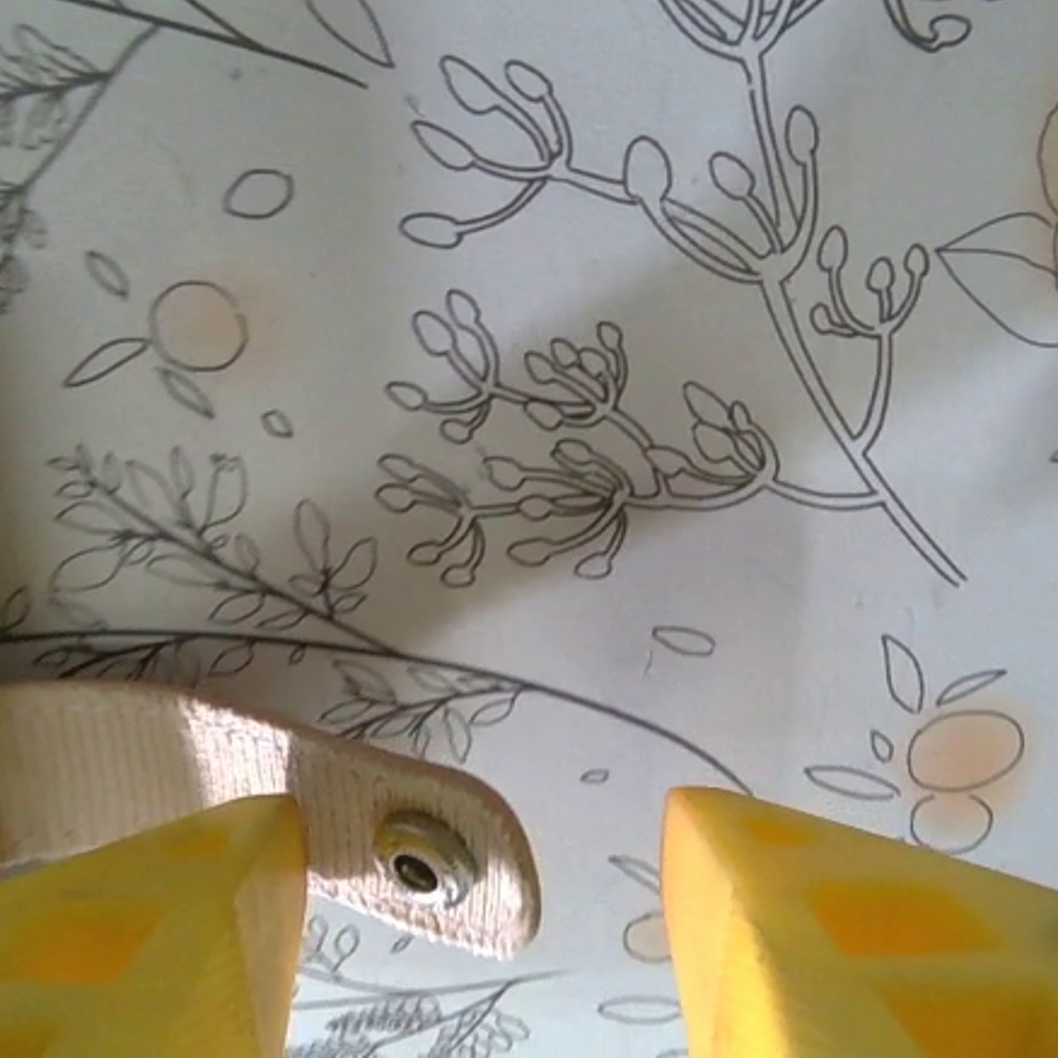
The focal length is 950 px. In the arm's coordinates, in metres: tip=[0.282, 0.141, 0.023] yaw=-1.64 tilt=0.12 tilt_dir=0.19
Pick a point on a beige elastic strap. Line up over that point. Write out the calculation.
Beige elastic strap: at (71, 766)
Where the gripper would land: (485, 825)
Offset right in the picture ≈ -0.046 m
Offset up in the picture ≈ 0.001 m
Picture right, in the arm's axes = (cos(yaw), sin(yaw)) = (cos(-1.64), sin(-1.64)) = (-0.069, -0.998)
Picture up, in the arm's axes = (-sin(yaw), cos(yaw)) = (0.998, -0.069)
Move = offset right × picture right + offset up × picture up = -0.046 × (-0.069, -0.998) + 0.001 × (0.998, -0.069) = (0.004, 0.046) m
New position = tip + move = (0.282, 0.141) + (0.004, 0.046) = (0.286, 0.187) m
Length of the move = √(0.004² + 0.046²) = 0.046 m
Lined up before moving (within 0.02 m)? 0.046 ≥ 0.02, so no
